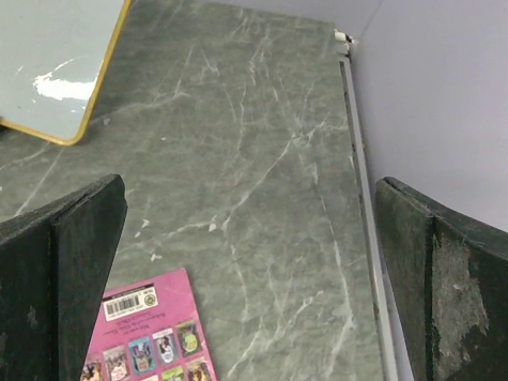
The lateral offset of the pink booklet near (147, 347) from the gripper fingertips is 11.5 centimeters left.
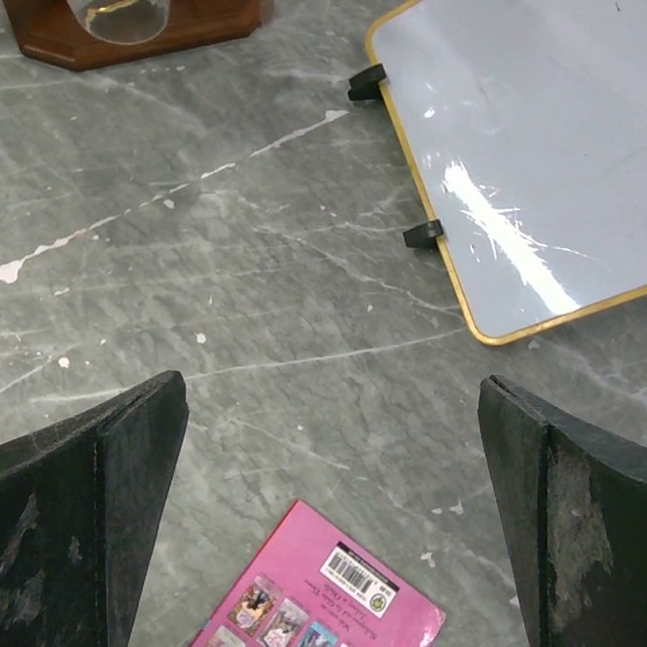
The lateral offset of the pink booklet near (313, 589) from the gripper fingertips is 2.3 centimeters left.
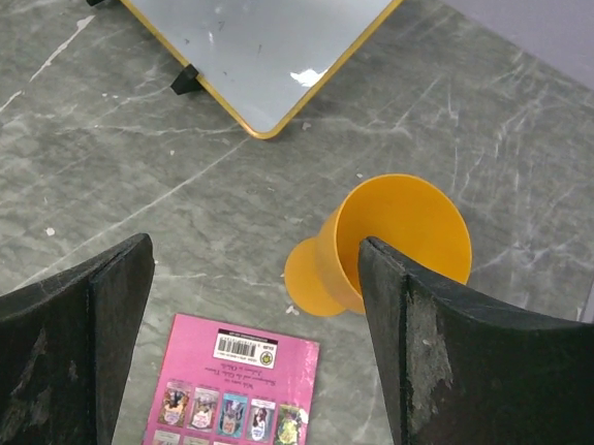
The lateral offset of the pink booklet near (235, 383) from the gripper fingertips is 2.7 centimeters left.
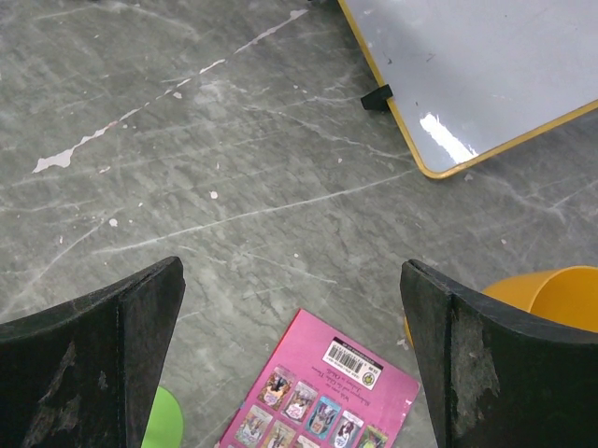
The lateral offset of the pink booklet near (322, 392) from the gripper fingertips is 1.8 centimeters right.
